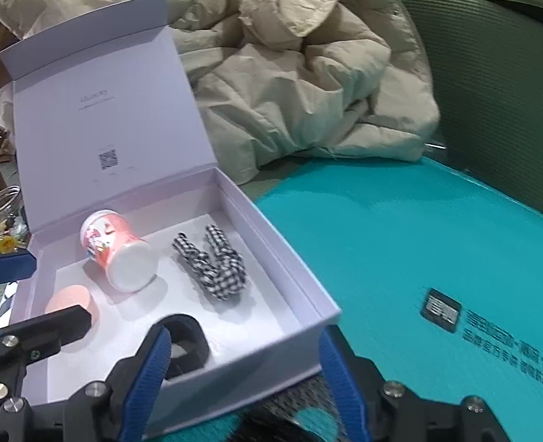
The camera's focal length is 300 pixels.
3D distance between the spot at (214, 96) and the spot at (480, 228)	383 millimeters
distance camera to the spot at (172, 275)	264 millimeters
sensor-to-spot at (480, 228) distance	316 millimeters
the spot at (410, 285) camera distance	252 millimeters
line length the spot at (209, 372) to the spot at (333, 51)	406 millimeters
